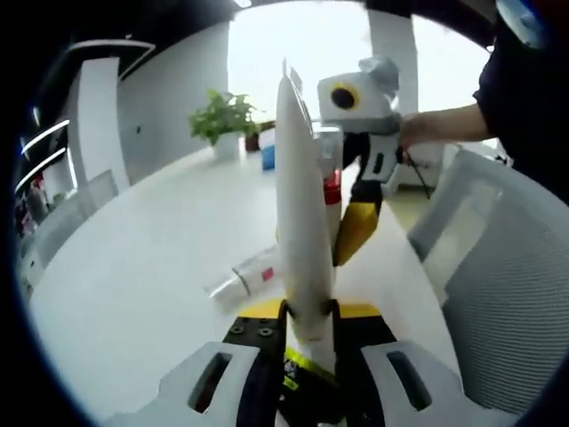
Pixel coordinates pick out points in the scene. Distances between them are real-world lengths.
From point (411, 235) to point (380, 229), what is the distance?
0.052m

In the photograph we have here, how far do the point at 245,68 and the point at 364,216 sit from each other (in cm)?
242.8

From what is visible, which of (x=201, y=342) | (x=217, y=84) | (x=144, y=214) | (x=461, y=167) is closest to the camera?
(x=201, y=342)

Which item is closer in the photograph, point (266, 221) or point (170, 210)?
point (266, 221)

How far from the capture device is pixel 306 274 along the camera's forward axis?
8.5 centimetres

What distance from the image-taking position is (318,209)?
0.076 metres

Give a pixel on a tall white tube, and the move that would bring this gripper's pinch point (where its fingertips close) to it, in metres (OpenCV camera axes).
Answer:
(298,196), offset (0.001, -0.059, -0.052)

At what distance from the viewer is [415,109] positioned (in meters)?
1.574

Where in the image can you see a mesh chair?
[507, 285]

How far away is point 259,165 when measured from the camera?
654mm

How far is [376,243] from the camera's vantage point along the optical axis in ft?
0.858

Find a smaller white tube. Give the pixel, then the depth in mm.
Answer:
[244,277], 184 mm

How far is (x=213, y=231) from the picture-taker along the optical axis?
30.6 centimetres

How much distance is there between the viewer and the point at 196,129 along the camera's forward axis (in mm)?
732

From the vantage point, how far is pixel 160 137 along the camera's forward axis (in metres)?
1.879

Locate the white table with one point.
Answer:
(133, 267)

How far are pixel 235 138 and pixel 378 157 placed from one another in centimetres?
81.2

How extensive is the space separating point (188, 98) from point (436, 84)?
3.014m

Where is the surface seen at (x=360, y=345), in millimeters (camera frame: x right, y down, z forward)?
(22, 49, 59)

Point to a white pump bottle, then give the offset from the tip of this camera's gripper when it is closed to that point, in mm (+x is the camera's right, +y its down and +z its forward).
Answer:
(332,189), offset (20, -69, -13)

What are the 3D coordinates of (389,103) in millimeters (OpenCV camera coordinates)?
(77, -104, 133)

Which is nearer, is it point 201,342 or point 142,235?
point 201,342

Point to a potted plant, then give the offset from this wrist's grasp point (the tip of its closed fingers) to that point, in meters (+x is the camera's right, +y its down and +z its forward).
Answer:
(227, 116), offset (-0.345, -0.522, 0.595)
